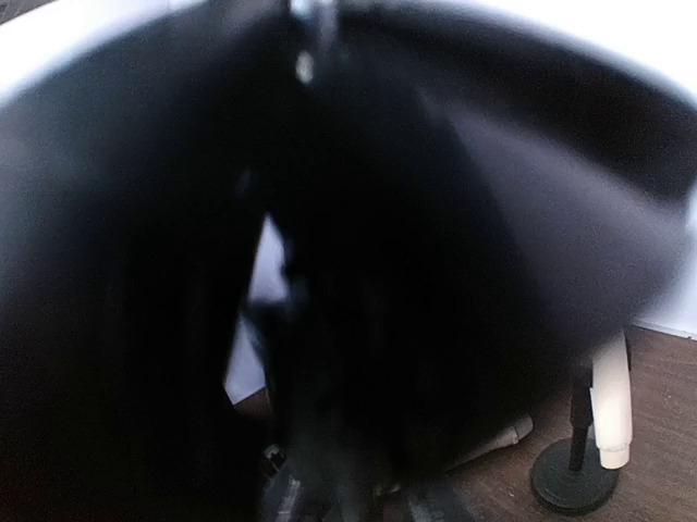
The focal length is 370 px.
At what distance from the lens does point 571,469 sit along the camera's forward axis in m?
0.326

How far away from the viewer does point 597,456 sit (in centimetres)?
32.5

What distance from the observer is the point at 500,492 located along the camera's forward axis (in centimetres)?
35.8

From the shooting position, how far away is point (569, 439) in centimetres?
37.1

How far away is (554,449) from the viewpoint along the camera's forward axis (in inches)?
14.40

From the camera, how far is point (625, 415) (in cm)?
20.7

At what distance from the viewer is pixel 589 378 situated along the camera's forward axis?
224 millimetres

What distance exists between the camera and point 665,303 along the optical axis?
47.4 centimetres

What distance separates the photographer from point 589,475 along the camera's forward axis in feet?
1.013
